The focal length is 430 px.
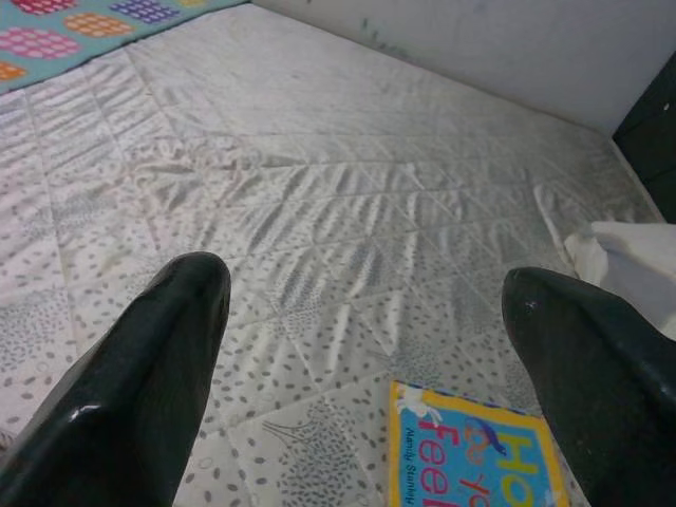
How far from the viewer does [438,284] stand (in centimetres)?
61.8

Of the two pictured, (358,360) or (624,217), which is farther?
(624,217)

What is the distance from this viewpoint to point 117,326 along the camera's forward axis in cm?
6.8

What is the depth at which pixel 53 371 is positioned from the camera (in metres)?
0.384

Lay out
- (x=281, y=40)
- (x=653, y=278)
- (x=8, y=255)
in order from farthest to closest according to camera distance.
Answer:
(x=281, y=40)
(x=653, y=278)
(x=8, y=255)

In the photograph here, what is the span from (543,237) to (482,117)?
0.505 meters

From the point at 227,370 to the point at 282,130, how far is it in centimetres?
52.5

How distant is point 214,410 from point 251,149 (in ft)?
1.556

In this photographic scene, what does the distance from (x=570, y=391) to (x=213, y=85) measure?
36.86 inches

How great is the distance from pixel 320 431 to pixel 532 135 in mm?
1071

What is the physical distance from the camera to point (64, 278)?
457mm

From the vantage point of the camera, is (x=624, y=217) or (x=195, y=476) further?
(x=624, y=217)

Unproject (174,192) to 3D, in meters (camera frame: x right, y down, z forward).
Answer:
(-0.238, -0.084, 0.603)

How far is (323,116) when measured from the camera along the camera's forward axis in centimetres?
90.9

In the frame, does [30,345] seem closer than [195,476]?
No

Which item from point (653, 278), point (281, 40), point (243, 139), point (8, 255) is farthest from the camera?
point (281, 40)

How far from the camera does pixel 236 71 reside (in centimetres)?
95.8

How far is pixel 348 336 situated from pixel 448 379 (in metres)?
0.127

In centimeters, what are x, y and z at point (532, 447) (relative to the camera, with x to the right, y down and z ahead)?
(20.5, 21.1, 45.8)

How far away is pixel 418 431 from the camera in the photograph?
432mm

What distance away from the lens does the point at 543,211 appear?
34.77 inches

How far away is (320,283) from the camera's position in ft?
1.809

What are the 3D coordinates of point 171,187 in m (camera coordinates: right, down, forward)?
(-0.245, -0.093, 0.611)
